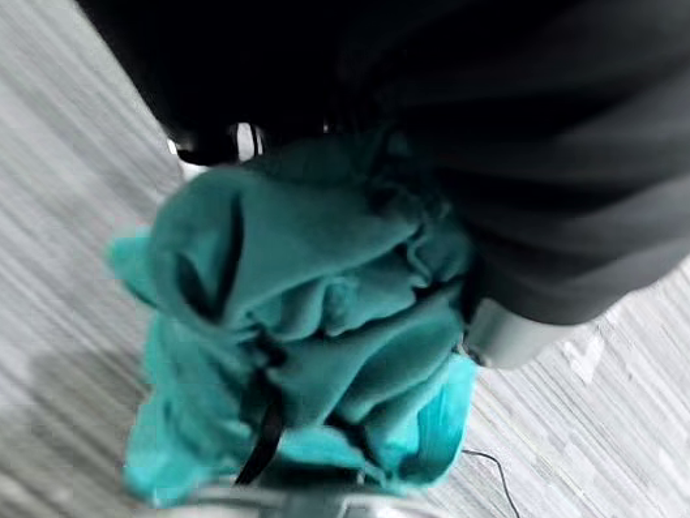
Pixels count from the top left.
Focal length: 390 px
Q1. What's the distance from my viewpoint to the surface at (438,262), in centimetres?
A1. 10.3cm

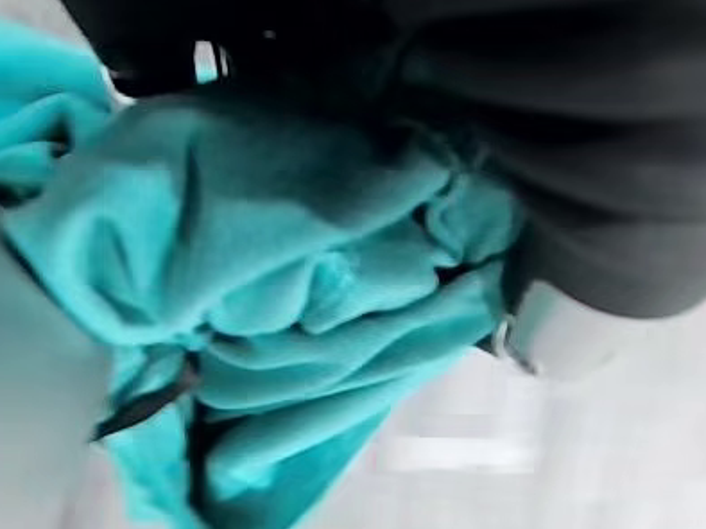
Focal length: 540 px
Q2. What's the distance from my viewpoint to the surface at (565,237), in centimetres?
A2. 8.1cm

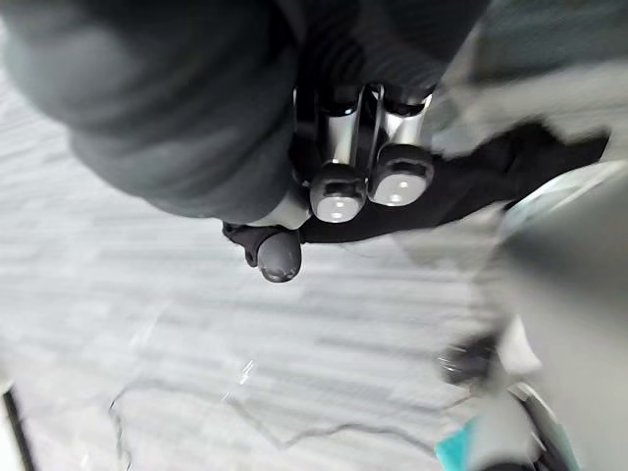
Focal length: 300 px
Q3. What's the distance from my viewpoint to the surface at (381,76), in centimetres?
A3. 7.8cm

